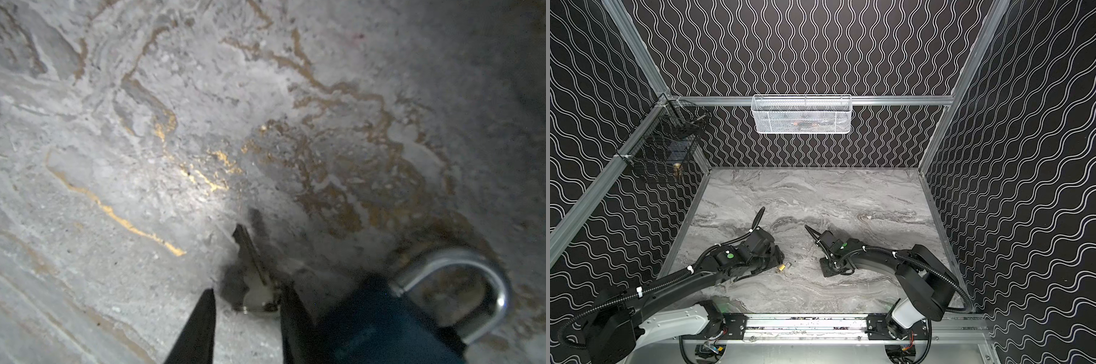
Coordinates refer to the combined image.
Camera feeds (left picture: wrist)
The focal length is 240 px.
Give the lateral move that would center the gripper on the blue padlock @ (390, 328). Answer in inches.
right by 1.9 in

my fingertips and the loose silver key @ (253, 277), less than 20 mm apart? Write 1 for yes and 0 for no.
1

